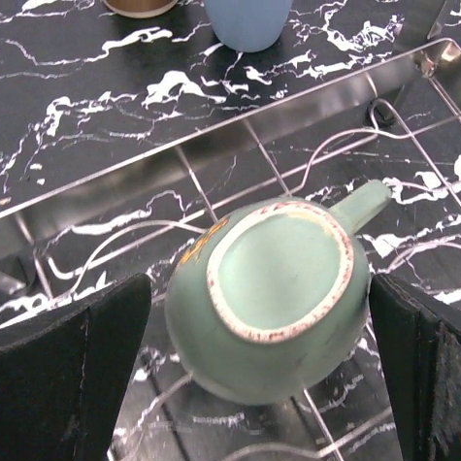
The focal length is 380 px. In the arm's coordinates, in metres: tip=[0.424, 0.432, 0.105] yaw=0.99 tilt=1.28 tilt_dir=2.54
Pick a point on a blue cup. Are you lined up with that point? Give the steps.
Blue cup: pixel (246, 24)
Where the gripper would land if it went straight down: (260, 279)
Error right in the picture ≈ -0.010 m
Error up in the picture ≈ 0.197 m
Picture right, in the arm's axes = (cos(yaw), sin(yaw)) = (cos(0.99), sin(0.99)) = (0.549, 0.836)
Picture up, in the arm's axes = (-sin(yaw), cos(yaw)) = (-0.836, 0.549)
Move = error right · picture right + error up · picture up = -0.010 · (0.549, 0.836) + 0.197 · (-0.836, 0.549) = (-0.170, 0.100) m
New position = tip + move = (0.424, 0.432) + (-0.170, 0.100) = (0.254, 0.532) m
Distance to move = √((-0.170)² + 0.100²) = 0.197 m
Lined up (within 0.02 m)? 0.197 ≥ 0.02, so no
